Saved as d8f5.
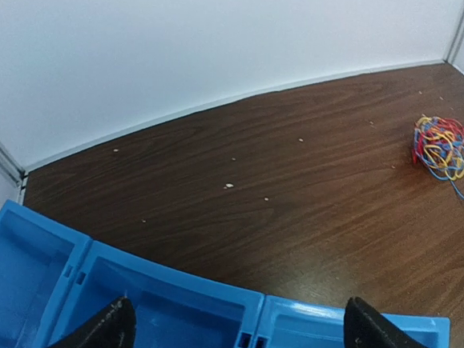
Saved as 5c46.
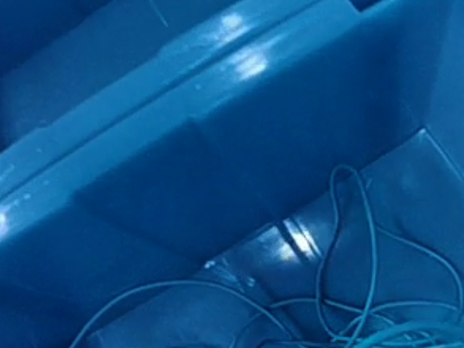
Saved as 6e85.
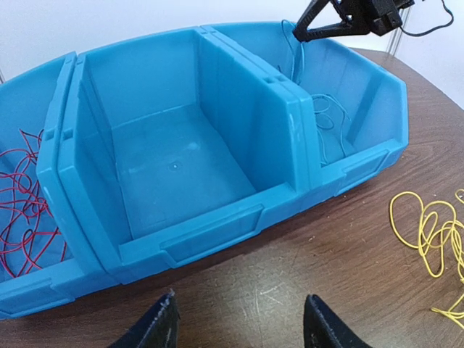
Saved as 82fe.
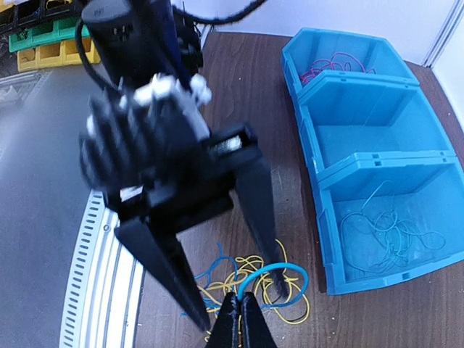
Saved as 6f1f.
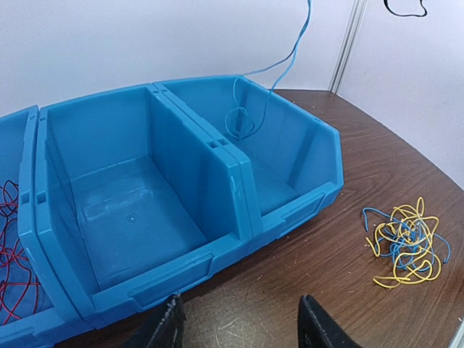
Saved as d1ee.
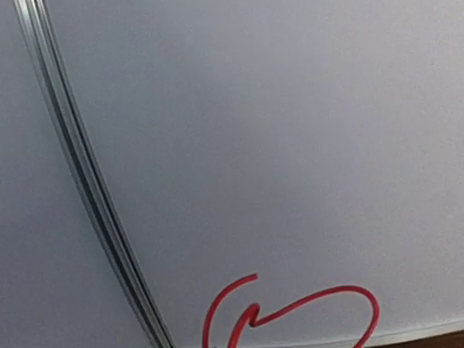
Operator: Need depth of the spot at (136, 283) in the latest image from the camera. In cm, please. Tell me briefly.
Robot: Close to 64.4 cm.
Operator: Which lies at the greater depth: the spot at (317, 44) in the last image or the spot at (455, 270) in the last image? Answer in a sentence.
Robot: I'd go with the spot at (455, 270) in the last image.
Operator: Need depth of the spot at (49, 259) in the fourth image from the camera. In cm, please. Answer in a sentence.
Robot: That's 31.4 cm.
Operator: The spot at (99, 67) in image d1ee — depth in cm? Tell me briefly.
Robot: Estimated at 48.9 cm.
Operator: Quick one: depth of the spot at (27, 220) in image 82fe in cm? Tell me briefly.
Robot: Depth: 34.4 cm.
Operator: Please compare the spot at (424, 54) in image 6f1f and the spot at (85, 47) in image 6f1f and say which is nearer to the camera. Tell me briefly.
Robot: The spot at (85, 47) in image 6f1f, I think.
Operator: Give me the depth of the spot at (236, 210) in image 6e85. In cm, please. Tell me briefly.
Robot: Looks like 16.4 cm.
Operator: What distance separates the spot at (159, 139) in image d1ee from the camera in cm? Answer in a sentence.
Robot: I'd say 53.2 cm.
